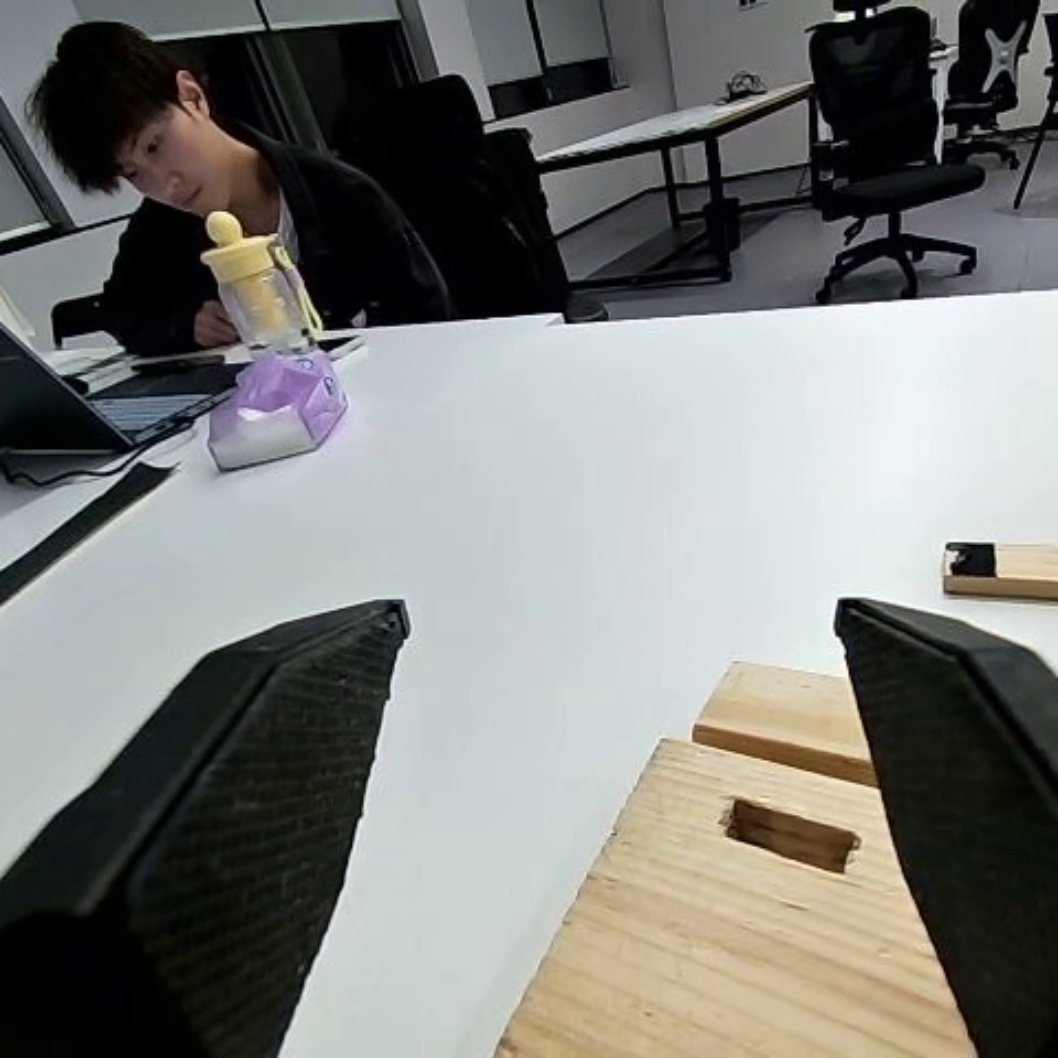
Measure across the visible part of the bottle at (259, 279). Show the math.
Actual size ≈ 8.6 cm
Edges: (220, 298), (292, 264)
Size in pixels = √((292 − 220)² + (298 − 264)²) = 80 px
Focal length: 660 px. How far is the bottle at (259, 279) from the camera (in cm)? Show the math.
Distance = focal length × actual size ÷ size in pixels = 660 × 8.6 ÷ 80 = 71.0 cm
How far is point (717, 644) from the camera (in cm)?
29.9
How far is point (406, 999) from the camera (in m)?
0.201
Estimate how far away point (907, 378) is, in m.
0.469
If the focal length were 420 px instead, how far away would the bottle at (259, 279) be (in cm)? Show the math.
Distance = focal length × actual size ÷ size in pixels = 420 × 8.6 ÷ 80 = 45.1 cm
